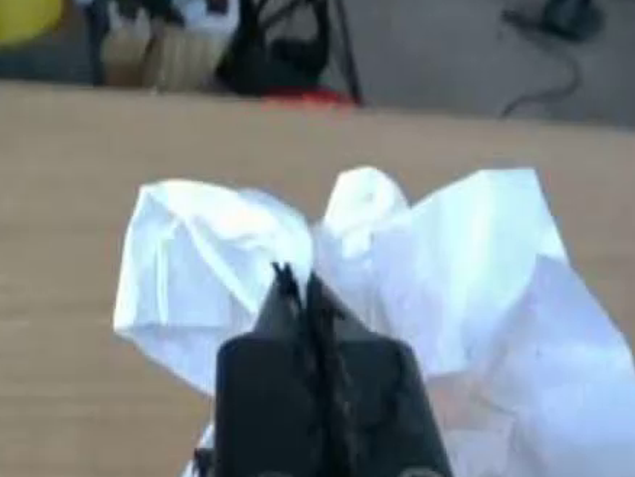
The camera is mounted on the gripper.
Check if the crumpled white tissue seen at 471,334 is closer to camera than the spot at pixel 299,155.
yep
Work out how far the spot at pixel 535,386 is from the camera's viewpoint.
Roughly 0.154m.
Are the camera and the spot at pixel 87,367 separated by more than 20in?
nope
